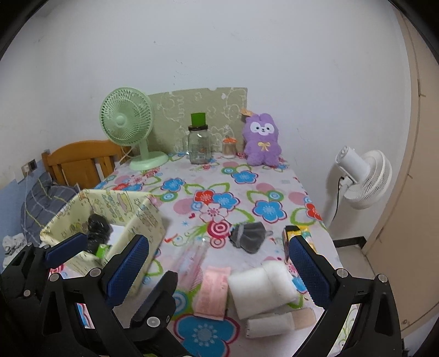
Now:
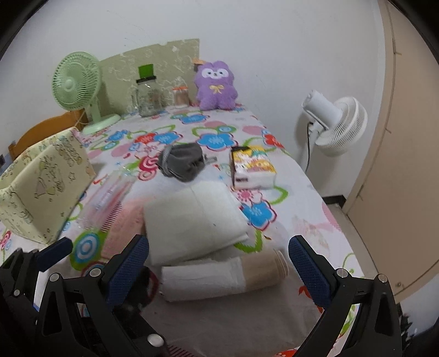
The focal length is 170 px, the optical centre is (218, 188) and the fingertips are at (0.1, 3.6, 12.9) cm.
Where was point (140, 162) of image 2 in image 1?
[207, 226]
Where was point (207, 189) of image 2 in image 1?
[274, 270]
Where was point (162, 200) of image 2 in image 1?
[245, 275]
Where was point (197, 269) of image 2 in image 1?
[268, 320]
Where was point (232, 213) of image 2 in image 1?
[289, 286]
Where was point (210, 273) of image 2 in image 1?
[275, 323]
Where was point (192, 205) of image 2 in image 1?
[265, 281]
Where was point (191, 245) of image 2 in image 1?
[265, 306]
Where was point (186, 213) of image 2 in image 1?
[262, 287]
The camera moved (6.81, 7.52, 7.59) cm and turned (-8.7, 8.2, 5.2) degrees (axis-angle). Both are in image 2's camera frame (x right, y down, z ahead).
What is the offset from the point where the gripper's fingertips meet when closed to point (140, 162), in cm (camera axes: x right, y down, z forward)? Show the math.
Match in image 1: (207, 226)
Lens distortion: too large to triangulate
Depth ≈ 26.7 cm
Right of the camera ≈ -13.3 cm
Down from the camera ≈ -4.5 cm
Offset = (right, down, depth) - fingertips = (-13.3, -4.5, 26.7) - (0.1, 3.6, 12.9) = (-13.4, -8.1, 13.8) cm
Between the fingers? no
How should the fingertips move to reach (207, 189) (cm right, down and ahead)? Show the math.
Match in image 1: (274, 270)
Lens distortion: too large to triangulate
Depth ≈ 16.1 cm
Right of the camera = (x - centre x) * depth / focal length = (207 - 218) * 16.1 / 170 = -1.0 cm
Down from the camera = (y - centre y) * depth / focal length = (189 - 188) * 16.1 / 170 = 0.1 cm
Offset = (right, down, depth) - fingertips = (-1.0, 0.1, 16.1) - (0.1, 3.6, 12.9) = (-1.1, -3.5, 3.2) cm
Between the fingers? no
